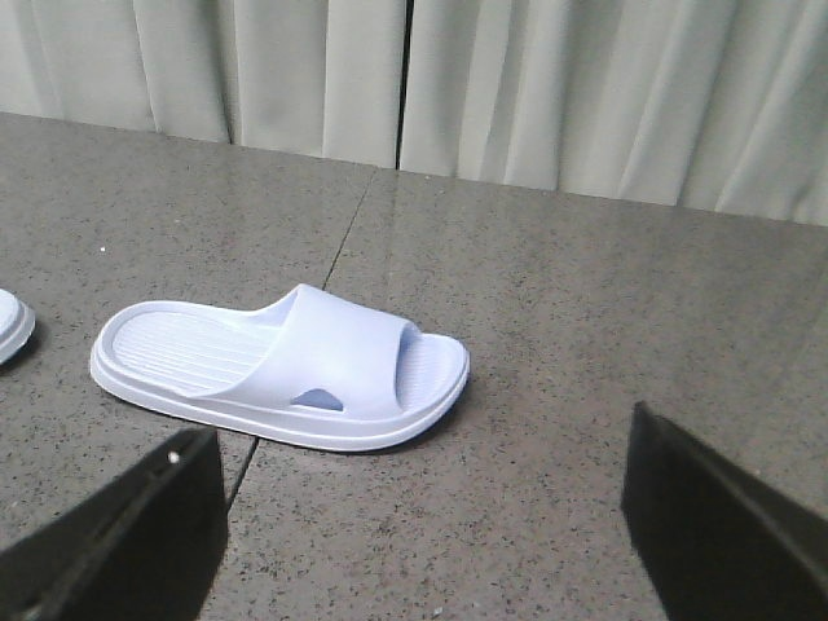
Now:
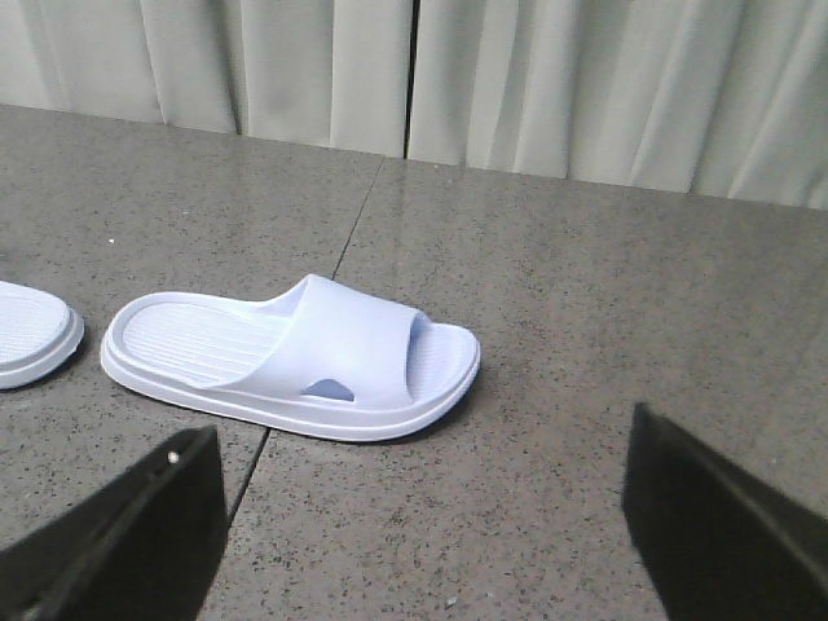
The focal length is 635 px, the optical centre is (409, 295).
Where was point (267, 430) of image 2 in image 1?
[256, 439]
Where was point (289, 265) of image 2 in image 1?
[280, 275]
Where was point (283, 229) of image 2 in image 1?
[275, 239]
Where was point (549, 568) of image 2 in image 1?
[535, 578]
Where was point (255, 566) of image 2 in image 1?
[242, 575]
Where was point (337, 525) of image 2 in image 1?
[324, 535]
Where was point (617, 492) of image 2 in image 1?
[603, 501]
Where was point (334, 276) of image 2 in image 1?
[325, 285]
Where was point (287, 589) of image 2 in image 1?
[275, 599]
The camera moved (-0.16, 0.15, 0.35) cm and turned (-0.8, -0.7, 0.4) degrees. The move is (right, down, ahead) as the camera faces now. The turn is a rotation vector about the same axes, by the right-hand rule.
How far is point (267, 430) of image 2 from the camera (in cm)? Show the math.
Match in image 1: (256, 439)
Lens distortion: small
With the camera's turn undone = (256, 439) rotated by (0.8, 0.7, -0.4) degrees = (266, 430)
Parallax in x = 266 - 267 = -1 px, too small to triangulate
Depth ~ 38.6 cm
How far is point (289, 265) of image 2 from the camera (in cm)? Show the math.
Match in image 1: (280, 275)
Lens distortion: small
With the camera's turn undone = (280, 275) rotated by (0.8, 0.7, -0.4) degrees = (288, 267)
Parallax in y = 267 - 265 = 2 px, too small to triangulate
Depth ~ 53.9 cm
